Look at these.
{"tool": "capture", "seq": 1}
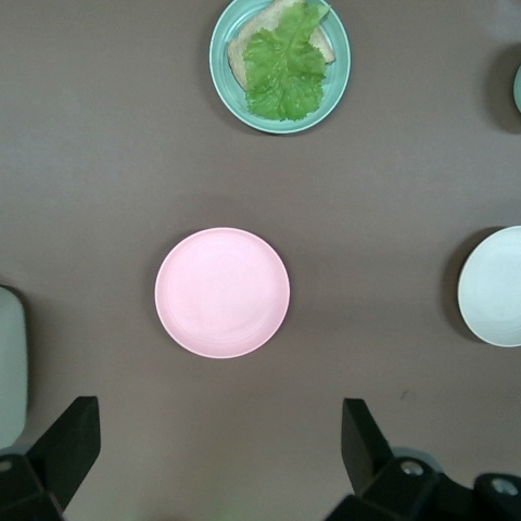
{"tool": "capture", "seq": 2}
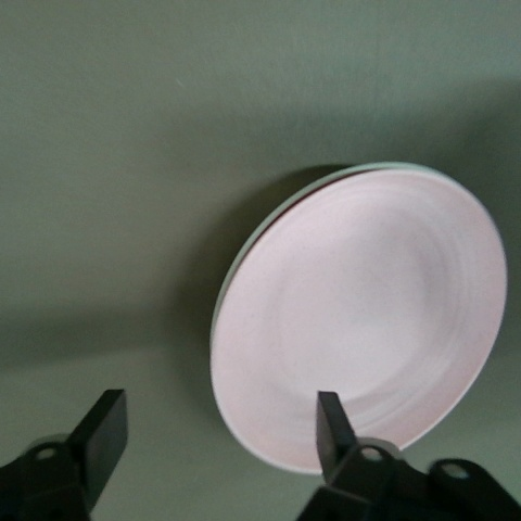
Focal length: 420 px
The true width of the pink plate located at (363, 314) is 7.5 inches.
